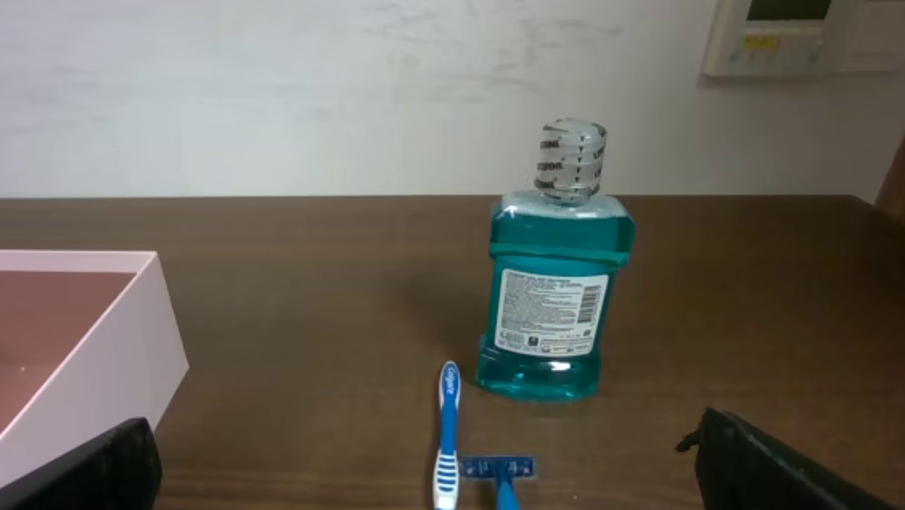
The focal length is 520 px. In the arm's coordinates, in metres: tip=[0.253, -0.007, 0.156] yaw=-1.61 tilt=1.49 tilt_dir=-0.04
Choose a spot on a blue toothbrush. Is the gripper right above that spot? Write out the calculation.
Blue toothbrush: at (446, 449)
Spot straight below the gripper: below the picture
Offset right in the picture ~ 0.021 m
Offset up in the picture ~ 0.131 m
Picture right, in the arm's axes = (cos(yaw), sin(yaw)) = (cos(-1.61), sin(-1.61)) = (-0.039, -0.999)
Picture up, in the arm's axes = (-sin(yaw), cos(yaw)) = (0.999, -0.039)
Move = offset right * picture right + offset up * picture up = 0.021 * (-0.039, -0.999) + 0.131 * (0.999, -0.039) = (0.130, -0.026) m
New position = tip + move = (0.253, -0.007) + (0.130, -0.026) = (0.383, -0.033) m
Length of the move = sqrt(0.130**2 + (-0.026)**2) = 0.133 m
Lined up (within 0.02 m)? 0.133 >= 0.02, so no
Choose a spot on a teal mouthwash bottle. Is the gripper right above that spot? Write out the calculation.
Teal mouthwash bottle: at (550, 290)
Spot straight below the gripper: below the picture
Offset right in the picture ~ 0.078 m
Offset up in the picture ~ 0.177 m
Picture right, in the arm's axes = (cos(yaw), sin(yaw)) = (cos(-1.61), sin(-1.61)) = (-0.039, -0.999)
Picture up, in the arm's axes = (-sin(yaw), cos(yaw)) = (0.999, -0.039)
Move = offset right * picture right + offset up * picture up = 0.078 * (-0.039, -0.999) + 0.177 * (0.999, -0.039) = (0.174, -0.085) m
New position = tip + move = (0.253, -0.007) + (0.174, -0.085) = (0.427, -0.092) m
Length of the move = sqrt(0.174**2 + (-0.085)**2) = 0.194 m
Lined up (within 0.02 m)? 0.194 >= 0.02, so no
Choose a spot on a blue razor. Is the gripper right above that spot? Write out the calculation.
Blue razor: at (505, 491)
Spot straight below the gripper: below the picture
Offset right in the picture ~ 0.048 m
Offset up in the picture ~ 0.102 m
Picture right, in the arm's axes = (cos(yaw), sin(yaw)) = (cos(-1.61), sin(-1.61)) = (-0.039, -0.999)
Picture up, in the arm's axes = (-sin(yaw), cos(yaw)) = (0.999, -0.039)
Move = offset right * picture right + offset up * picture up = 0.048 * (-0.039, -0.999) + 0.102 * (0.999, -0.039) = (0.100, -0.052) m
New position = tip + move = (0.253, -0.007) + (0.100, -0.052) = (0.353, -0.059) m
Length of the move = sqrt(0.100**2 + (-0.052)**2) = 0.113 m
Lined up (within 0.02 m)? 0.113 >= 0.02, so no
